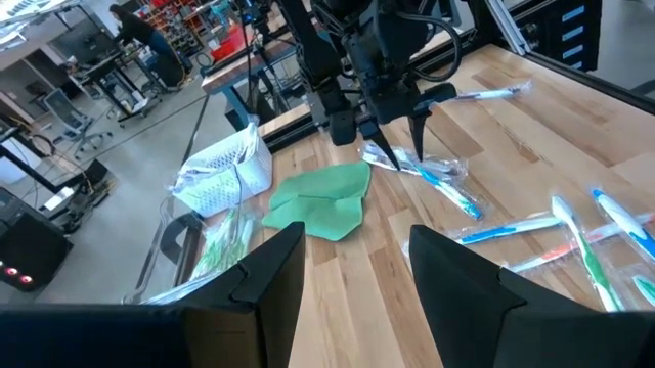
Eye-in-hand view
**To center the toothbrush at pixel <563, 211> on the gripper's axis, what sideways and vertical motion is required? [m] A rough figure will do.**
right 0.24, down 0.09

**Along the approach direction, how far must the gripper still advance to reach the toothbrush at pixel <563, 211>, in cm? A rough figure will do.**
23

